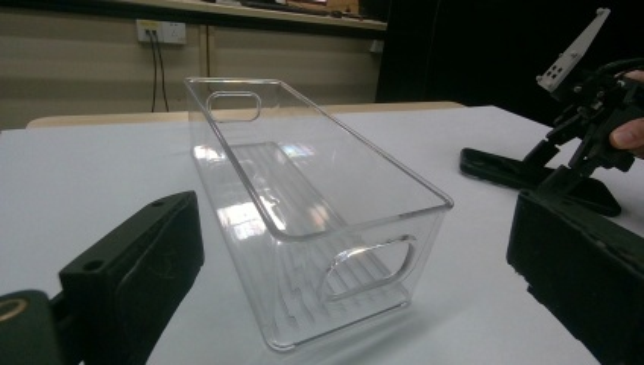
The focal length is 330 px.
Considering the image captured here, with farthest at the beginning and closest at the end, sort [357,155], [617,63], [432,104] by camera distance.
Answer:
[432,104] > [617,63] > [357,155]

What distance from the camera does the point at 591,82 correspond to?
1.042 feet

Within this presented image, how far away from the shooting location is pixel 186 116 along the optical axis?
48.7 centimetres

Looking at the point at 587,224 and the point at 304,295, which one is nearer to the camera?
the point at 587,224

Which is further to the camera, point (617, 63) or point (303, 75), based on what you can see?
point (303, 75)

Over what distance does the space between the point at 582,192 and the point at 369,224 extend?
34.8 centimetres

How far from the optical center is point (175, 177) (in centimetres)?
30.3

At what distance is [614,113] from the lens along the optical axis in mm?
308

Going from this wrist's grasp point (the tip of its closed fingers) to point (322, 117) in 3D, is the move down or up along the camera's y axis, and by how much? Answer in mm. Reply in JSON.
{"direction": "up", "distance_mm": 61}

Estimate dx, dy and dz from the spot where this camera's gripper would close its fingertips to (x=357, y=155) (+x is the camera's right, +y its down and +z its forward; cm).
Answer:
(1.6, -2.7, 12.7)

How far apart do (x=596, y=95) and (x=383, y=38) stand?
124.3 centimetres

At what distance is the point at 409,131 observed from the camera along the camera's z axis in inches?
19.35

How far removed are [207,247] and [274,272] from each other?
0.369 ft

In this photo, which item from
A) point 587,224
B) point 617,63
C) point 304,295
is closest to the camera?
point 587,224

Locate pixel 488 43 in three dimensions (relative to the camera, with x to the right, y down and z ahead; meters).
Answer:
(0.618, -0.518, 1.221)

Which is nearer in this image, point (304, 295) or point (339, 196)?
point (304, 295)

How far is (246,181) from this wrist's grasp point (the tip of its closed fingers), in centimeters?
6.4

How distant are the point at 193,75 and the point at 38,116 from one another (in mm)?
582

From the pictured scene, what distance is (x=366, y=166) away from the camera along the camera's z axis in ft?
0.761

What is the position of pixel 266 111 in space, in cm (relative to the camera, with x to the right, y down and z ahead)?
(-6.1, -7.7, 36.1)

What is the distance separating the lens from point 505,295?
8.79 inches

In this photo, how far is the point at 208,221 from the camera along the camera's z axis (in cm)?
25.8

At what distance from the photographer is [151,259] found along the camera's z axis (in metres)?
0.067

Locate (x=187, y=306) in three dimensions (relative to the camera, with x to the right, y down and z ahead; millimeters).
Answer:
(-78, 72, 190)

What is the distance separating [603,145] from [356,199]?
0.253 m

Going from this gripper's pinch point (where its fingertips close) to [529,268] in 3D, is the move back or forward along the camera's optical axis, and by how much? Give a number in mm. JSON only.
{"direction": "back", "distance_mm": 31}

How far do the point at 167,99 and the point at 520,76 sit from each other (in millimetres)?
1384
